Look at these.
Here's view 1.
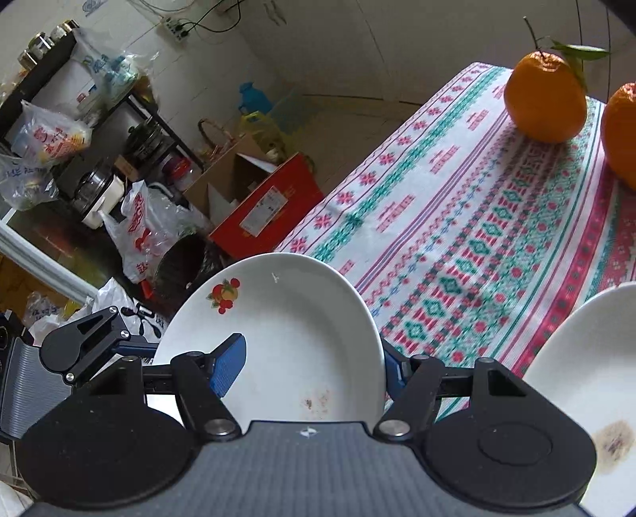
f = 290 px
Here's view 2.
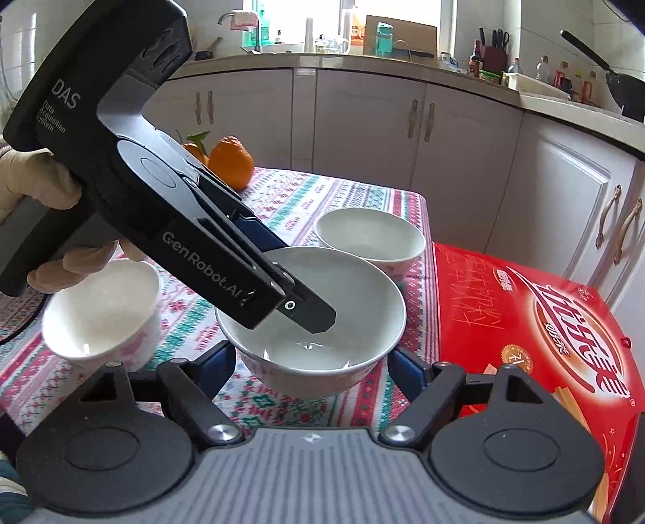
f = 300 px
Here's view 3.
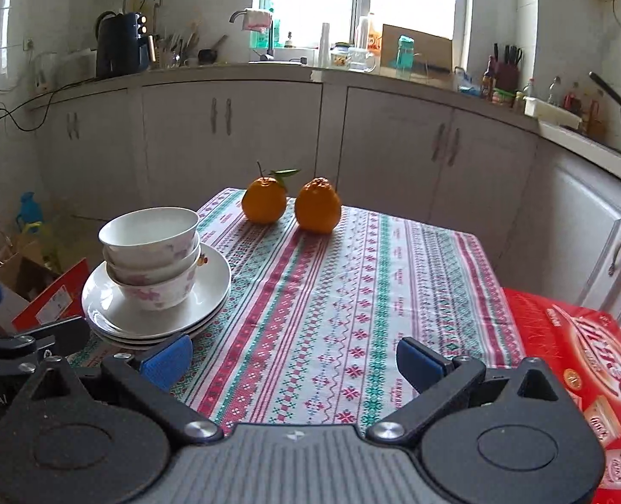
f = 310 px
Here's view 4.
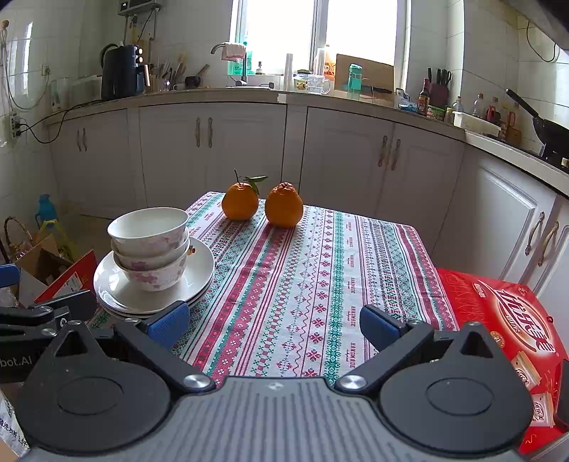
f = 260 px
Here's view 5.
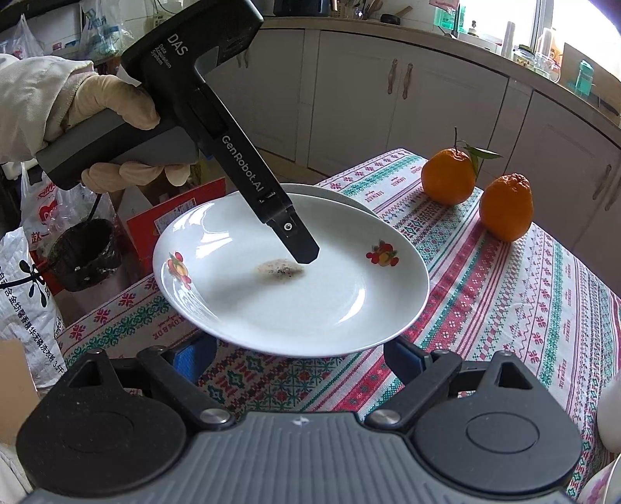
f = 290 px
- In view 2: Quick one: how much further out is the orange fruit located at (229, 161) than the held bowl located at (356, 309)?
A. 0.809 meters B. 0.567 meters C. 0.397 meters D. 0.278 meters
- D
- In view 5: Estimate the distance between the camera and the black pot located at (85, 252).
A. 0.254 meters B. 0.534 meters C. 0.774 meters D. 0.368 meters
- C
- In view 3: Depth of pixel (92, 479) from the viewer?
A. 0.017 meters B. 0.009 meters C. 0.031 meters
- C
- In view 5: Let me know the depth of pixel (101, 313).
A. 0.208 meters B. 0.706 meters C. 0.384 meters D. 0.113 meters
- A
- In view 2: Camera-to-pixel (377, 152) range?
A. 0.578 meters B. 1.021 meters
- B
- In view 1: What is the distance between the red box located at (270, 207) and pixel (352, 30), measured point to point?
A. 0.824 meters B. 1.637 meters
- A
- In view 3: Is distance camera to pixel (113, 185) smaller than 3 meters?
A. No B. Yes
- B
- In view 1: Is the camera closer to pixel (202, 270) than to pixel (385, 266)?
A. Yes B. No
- B
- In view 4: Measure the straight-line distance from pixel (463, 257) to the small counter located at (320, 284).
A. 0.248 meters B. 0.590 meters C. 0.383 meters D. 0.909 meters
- D
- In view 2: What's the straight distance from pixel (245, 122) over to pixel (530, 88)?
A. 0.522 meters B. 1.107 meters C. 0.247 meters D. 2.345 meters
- B
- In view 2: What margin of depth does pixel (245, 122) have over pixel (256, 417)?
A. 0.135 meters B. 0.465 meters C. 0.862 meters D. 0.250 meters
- C
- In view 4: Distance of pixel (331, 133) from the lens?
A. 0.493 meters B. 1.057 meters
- B
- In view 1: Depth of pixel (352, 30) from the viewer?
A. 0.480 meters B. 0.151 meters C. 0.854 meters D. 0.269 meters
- C
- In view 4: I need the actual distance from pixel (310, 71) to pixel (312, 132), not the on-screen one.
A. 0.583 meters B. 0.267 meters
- A
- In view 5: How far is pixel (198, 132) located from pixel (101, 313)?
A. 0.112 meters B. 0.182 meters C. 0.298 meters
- B
